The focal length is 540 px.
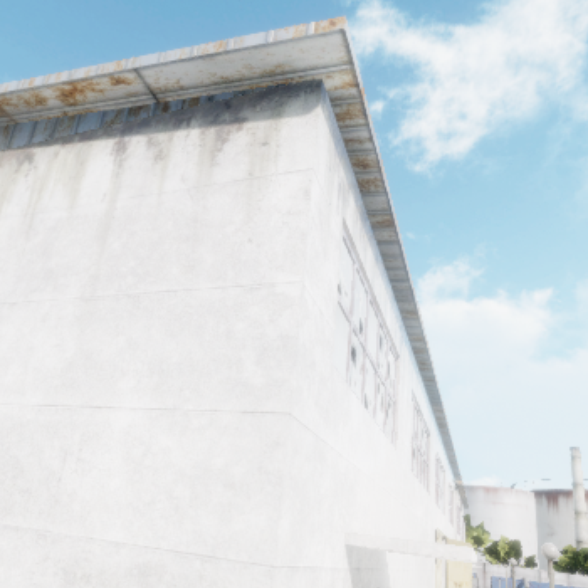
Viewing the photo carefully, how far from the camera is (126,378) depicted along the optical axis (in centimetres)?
565

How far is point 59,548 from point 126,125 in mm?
5497

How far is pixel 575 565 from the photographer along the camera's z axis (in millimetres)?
68574

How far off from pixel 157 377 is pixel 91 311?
137cm

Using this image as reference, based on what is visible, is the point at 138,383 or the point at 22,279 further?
the point at 22,279

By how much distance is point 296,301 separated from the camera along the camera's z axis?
17.8ft

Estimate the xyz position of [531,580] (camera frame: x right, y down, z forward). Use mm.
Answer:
(29070, 35474, 66612)

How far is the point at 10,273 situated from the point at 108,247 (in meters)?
1.58

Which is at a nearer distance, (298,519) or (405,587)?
(298,519)

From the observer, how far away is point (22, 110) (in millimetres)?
8106

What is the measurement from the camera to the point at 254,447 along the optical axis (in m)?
4.87

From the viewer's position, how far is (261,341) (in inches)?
211

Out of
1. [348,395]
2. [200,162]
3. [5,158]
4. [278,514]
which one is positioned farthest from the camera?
[5,158]

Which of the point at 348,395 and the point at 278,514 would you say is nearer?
the point at 278,514

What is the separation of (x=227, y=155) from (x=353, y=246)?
243cm

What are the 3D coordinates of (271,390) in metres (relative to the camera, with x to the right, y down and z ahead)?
(-0.23, 0.93, 5.08)

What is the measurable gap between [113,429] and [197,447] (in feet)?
3.43

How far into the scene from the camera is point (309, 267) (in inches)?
229

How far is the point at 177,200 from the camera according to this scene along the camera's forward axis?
6569 mm

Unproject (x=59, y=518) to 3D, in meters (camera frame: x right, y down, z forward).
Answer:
(-2.43, 2.31, 5.14)

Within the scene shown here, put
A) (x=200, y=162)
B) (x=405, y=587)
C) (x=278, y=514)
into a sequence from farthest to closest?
(x=405, y=587) > (x=200, y=162) > (x=278, y=514)

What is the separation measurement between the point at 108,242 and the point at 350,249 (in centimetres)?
343

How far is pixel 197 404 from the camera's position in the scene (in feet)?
17.2
